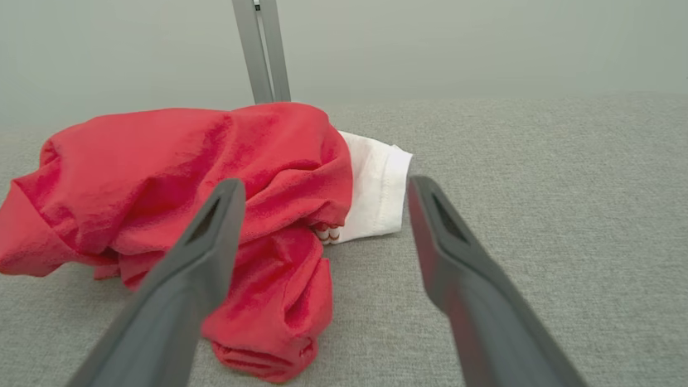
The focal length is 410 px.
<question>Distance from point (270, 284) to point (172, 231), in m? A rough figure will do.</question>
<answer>0.06</answer>
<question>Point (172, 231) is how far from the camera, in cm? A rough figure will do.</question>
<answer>21</answer>
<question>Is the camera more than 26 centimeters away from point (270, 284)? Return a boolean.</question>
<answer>False</answer>
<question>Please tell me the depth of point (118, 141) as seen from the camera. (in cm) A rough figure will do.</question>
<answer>23</answer>
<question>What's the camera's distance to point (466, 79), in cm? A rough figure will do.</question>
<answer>76</answer>
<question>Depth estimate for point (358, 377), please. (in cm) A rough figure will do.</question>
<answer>21</answer>
